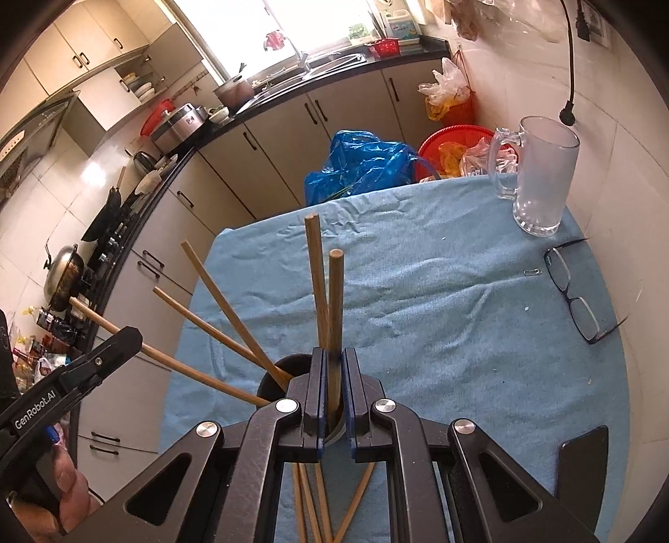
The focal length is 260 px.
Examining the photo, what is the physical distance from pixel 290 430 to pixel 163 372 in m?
1.119

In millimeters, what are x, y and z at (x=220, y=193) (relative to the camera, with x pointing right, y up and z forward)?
(-661, 578, 1385)

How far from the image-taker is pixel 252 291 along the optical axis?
41.1 centimetres

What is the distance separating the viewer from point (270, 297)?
38.9 cm

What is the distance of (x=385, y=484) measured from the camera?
20.4cm

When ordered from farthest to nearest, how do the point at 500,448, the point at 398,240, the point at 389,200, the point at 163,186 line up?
the point at 163,186 → the point at 389,200 → the point at 398,240 → the point at 500,448

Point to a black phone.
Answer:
[586,451]

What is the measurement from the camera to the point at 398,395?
0.823 feet

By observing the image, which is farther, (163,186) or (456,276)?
(163,186)

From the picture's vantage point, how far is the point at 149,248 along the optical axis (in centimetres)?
90.7

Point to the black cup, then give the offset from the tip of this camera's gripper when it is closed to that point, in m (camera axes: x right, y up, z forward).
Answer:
(269, 381), offset (-0.054, -0.044, 0.078)

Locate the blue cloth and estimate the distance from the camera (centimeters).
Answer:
(439,293), 29.0 centimeters

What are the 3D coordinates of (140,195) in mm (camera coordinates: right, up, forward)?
(-1082, 535, 1103)

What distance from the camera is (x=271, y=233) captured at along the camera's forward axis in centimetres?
47.0

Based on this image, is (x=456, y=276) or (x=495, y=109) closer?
(x=456, y=276)

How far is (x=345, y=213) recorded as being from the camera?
0.419 meters

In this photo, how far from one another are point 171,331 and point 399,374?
3.485ft

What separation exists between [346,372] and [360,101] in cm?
125.8

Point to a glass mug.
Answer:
(540,184)

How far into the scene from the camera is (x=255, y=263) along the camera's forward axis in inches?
17.49

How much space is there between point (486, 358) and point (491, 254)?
0.450 feet
